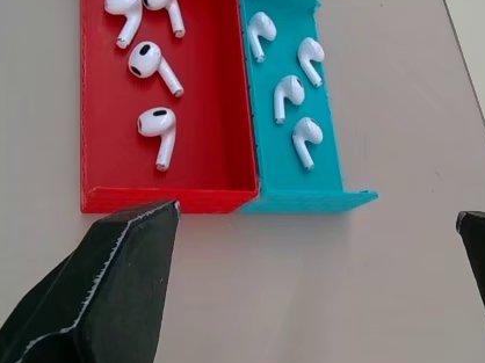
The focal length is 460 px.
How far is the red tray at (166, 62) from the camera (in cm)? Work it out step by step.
Real size ≈ 8.1 cm
Edge pixels: (82, 63), (244, 62)
Size in the image = √((244 - 82)² + (63 - 62)²) = 162 px
Depth = focal length × real size / size in the image = 460 × 8.1 / 162 = 23.0 cm
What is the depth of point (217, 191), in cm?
20.7
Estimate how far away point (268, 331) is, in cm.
23.3
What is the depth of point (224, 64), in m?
0.26
